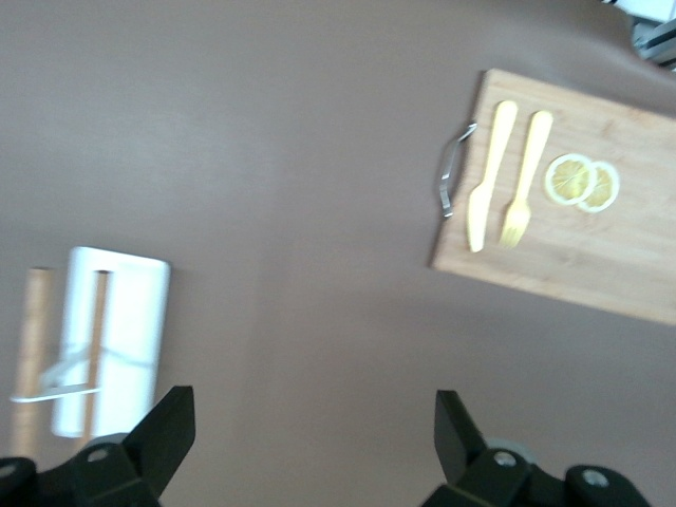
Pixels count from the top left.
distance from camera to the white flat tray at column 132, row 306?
The camera is 19.3 inches from the white flat tray at column 132, row 306.
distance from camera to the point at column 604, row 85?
The camera is 19.1 inches from the point at column 604, row 85.
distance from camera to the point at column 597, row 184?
The camera is 19.3 inches from the point at column 597, row 184.
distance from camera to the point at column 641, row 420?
The camera is 21.8 inches from the point at column 641, row 420.
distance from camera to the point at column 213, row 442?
The camera is 20.6 inches from the point at column 213, row 442.
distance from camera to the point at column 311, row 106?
The camera is 18.5 inches from the point at column 311, row 106.
